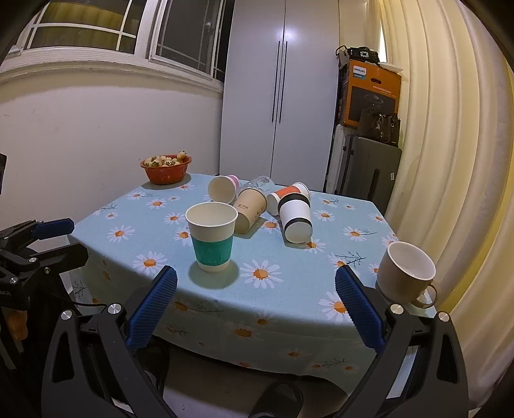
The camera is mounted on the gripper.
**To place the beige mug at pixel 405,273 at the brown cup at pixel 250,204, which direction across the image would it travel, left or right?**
Left

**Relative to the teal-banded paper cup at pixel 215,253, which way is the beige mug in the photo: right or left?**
Right

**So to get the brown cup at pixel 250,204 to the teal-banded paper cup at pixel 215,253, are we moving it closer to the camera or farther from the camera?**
Closer

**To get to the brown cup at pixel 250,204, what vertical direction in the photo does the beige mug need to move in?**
Up

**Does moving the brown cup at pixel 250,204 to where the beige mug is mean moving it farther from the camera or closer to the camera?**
Closer

